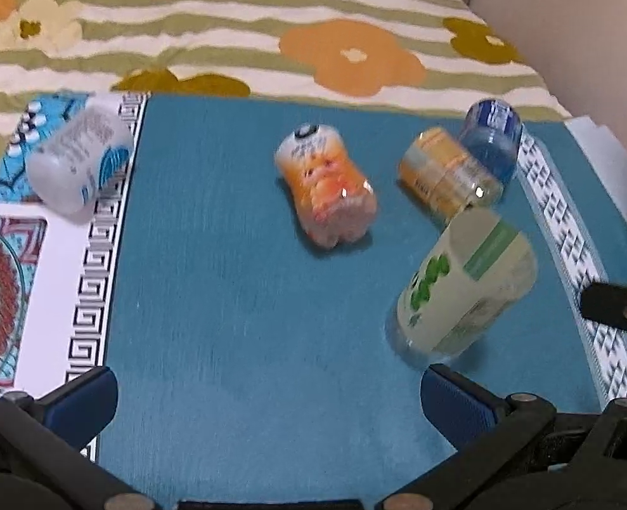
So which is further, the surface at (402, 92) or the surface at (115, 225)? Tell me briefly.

The surface at (402, 92) is further.

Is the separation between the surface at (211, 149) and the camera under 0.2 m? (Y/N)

N

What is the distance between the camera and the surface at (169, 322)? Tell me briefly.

I'd say 0.307 m.

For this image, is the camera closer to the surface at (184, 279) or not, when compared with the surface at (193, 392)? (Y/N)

N

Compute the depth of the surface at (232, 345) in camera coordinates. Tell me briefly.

Roughly 0.307 m from the viewpoint.

